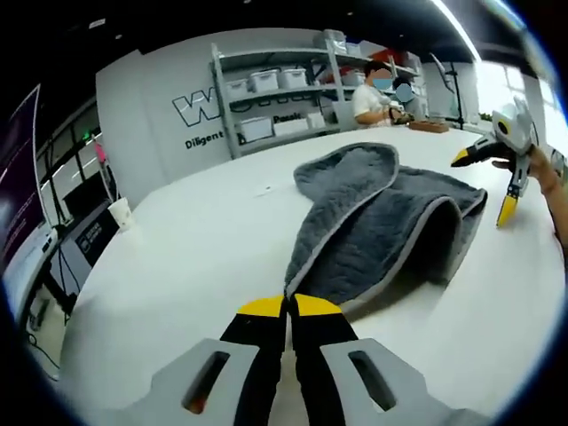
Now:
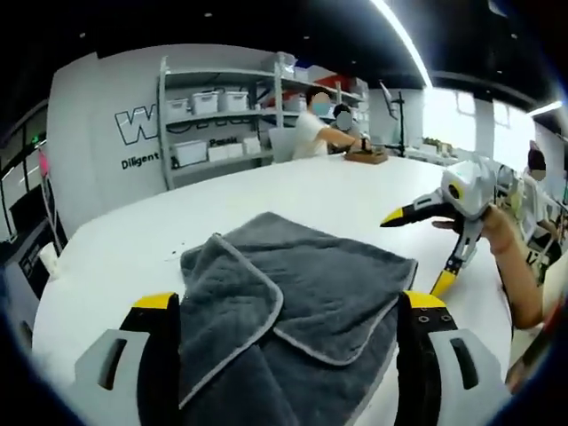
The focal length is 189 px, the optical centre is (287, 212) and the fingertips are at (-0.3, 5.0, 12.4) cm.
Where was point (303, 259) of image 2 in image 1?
[399, 181]
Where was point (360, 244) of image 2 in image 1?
[441, 175]
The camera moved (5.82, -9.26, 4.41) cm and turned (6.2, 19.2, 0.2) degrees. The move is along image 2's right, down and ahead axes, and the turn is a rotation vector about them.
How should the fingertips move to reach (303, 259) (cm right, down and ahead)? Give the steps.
Match in image 1: (399, 181)
Lens distortion: too large to triangulate
Estimated depth ≈ 29.1 cm
Right of the camera ≈ 2.6 cm
Down from the camera ≈ 7.5 cm
Offset = (right, down, depth) − fingertips = (2.6, 7.5, 29.1) − (-0.3, 5.0, 12.4) = (2.9, 2.5, 16.7) cm
Between the fingers? no
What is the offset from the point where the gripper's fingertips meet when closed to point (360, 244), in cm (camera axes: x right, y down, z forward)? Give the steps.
Match in image 1: (441, 175)
Lens distortion: too large to triangulate
Estimated depth ≈ 31.1 cm
Right of the camera ≈ 12.9 cm
Down from the camera ≈ 5.7 cm
Offset = (right, down, depth) − fingertips = (12.9, 5.7, 31.1) − (-0.3, 5.0, 12.4) = (13.2, 0.7, 18.7) cm
Between the fingers? no
